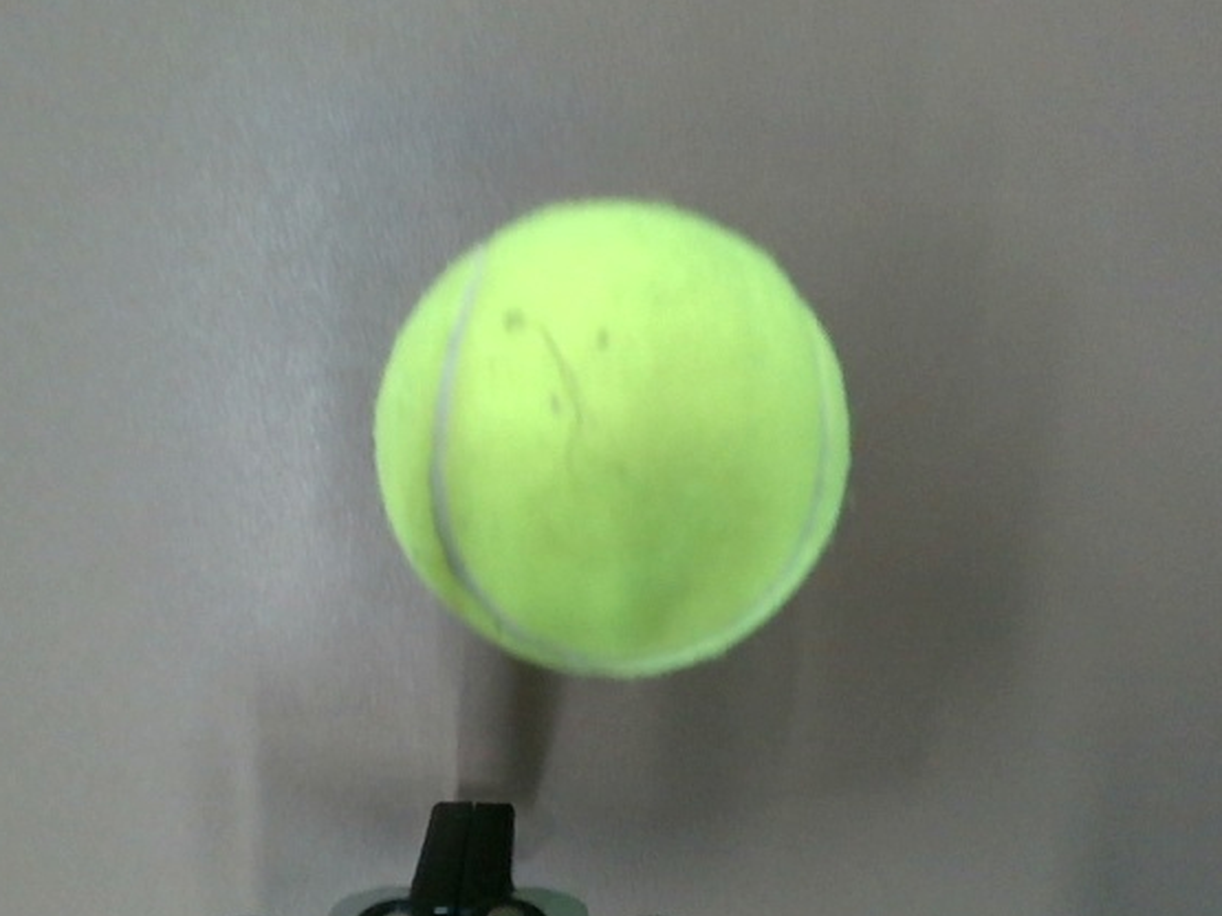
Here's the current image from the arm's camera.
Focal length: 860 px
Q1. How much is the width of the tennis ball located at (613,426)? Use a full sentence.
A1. Side to side, the width of the tennis ball located at (613,426) is about 6 centimeters.

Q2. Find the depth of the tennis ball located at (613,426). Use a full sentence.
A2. Relative to the camera, the tennis ball located at (613,426) sits at a depth of 9 centimeters.

